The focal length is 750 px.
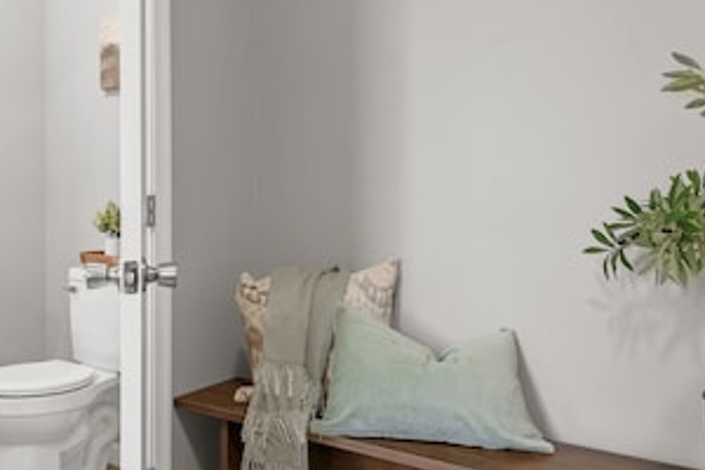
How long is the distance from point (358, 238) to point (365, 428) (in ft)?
2.03

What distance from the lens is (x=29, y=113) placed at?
3244 mm

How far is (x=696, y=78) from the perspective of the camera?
1611 mm

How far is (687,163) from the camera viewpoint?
1869 mm

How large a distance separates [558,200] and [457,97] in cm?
41

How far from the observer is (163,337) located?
85.8 inches

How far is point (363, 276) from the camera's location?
224 cm

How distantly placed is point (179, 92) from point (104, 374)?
119cm

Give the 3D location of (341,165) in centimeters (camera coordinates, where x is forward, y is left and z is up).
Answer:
(237, 4, 22)

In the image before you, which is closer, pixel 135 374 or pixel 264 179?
pixel 135 374

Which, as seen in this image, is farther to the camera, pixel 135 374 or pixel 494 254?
pixel 494 254

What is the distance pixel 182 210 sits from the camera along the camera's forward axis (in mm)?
2237

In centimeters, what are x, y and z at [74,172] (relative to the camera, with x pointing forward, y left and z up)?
(322, 125, 28)

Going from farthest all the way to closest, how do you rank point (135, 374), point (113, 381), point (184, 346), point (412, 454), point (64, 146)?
point (64, 146)
point (113, 381)
point (184, 346)
point (412, 454)
point (135, 374)

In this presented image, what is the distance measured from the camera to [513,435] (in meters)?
1.92

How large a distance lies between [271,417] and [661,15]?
142cm

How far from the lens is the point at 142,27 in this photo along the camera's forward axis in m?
1.31

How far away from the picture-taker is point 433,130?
7.22 ft

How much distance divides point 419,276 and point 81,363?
4.86ft

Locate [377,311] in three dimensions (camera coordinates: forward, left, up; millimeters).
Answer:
(2207, -63, -220)

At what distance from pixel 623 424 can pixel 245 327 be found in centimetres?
111

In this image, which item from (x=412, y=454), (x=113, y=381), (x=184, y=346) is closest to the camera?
(x=412, y=454)

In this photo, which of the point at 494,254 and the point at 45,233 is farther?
the point at 45,233
